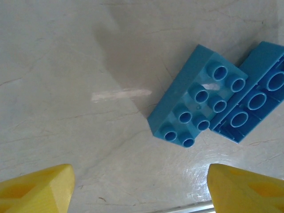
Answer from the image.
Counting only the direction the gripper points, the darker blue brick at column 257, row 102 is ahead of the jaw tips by 36 mm.
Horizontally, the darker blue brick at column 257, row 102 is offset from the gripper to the right.
